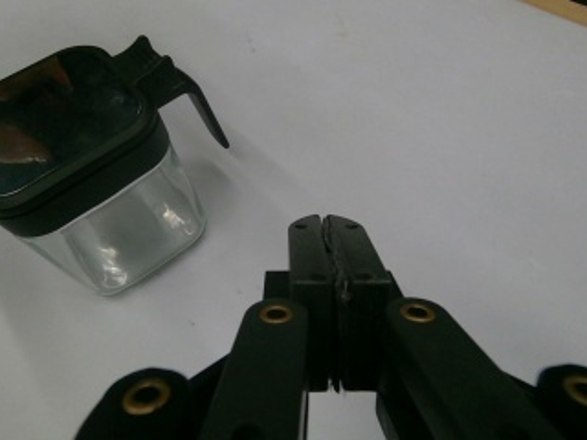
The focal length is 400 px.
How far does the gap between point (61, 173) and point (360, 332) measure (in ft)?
0.386

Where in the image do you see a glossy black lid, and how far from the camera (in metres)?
(48,114), 0.152 metres

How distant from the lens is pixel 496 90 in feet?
0.866

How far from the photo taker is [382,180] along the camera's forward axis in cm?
23.1

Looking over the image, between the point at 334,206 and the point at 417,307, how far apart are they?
0.504 ft

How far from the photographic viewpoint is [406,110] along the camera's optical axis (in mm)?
260

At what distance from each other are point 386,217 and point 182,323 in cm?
11.9

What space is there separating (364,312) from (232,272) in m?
0.139

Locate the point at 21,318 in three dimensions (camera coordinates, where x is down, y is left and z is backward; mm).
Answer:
(50, 140, -201)

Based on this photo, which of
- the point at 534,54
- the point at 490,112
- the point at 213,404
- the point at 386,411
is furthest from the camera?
the point at 534,54

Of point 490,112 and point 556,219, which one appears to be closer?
point 556,219

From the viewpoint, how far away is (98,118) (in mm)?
149

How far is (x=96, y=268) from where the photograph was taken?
0.179 m

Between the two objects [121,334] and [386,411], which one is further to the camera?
[121,334]

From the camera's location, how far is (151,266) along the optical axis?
0.201m

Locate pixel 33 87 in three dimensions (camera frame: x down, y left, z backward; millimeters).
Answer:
(-55, 107, -161)

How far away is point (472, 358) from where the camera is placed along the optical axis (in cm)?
5.9

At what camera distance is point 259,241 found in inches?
8.50
